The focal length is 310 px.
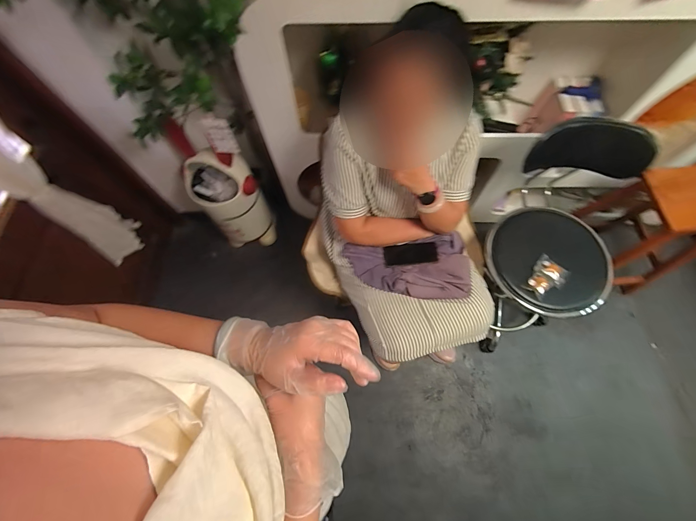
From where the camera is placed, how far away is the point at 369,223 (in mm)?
918

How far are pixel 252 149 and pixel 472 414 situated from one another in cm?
152.3

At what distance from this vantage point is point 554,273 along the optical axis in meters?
0.932

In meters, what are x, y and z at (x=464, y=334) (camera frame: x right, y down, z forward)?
(0.343, 0.218, 0.912)

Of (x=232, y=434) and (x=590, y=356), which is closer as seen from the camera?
(x=232, y=434)

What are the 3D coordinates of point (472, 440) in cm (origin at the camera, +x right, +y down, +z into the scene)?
(51.8, 74.8, 128.6)

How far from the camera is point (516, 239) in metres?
1.030

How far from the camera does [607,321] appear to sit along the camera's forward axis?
145.8 cm

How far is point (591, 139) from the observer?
0.779 meters

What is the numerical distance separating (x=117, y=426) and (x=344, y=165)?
724 millimetres

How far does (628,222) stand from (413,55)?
1612 mm

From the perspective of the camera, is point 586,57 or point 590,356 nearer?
point 586,57

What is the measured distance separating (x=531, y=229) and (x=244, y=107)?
44.84 inches

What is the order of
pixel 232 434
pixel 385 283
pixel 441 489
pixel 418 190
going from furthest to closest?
pixel 441 489 > pixel 385 283 > pixel 418 190 > pixel 232 434

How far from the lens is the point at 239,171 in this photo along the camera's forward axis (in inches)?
44.87

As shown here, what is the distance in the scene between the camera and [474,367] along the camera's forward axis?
1386mm

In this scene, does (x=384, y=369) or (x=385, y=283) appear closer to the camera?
(x=385, y=283)

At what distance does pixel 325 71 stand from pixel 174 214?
1.008 meters

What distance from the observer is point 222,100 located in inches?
46.25

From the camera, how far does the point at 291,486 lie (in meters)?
0.296

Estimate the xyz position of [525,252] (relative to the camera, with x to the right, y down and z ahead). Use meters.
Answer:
(0.572, -0.026, 1.000)

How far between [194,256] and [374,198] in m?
1.169

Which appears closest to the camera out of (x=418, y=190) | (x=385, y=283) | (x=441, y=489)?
(x=418, y=190)
